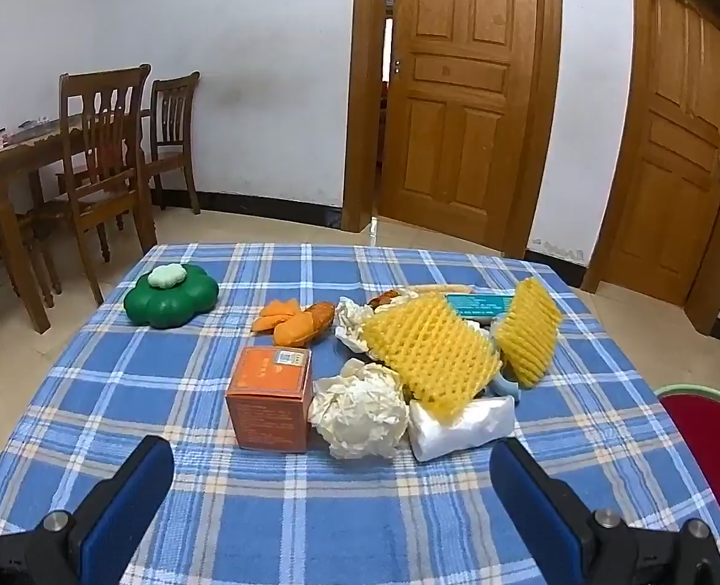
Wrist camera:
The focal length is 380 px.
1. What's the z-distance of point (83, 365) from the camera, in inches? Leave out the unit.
10.1
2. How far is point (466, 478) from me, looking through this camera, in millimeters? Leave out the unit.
207
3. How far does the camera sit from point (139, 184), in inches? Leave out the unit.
52.7
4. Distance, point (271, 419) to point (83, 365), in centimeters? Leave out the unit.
19.7
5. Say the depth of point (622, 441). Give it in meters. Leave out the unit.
0.229
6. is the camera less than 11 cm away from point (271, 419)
no
